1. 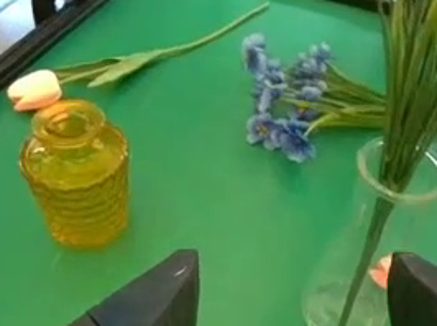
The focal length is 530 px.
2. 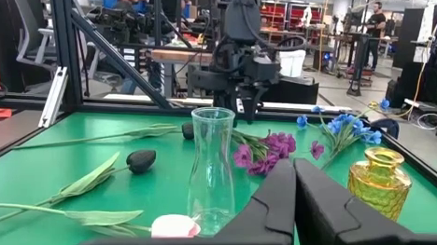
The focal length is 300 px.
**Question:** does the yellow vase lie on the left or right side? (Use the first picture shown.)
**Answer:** left

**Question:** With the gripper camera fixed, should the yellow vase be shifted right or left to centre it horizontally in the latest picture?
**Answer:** left

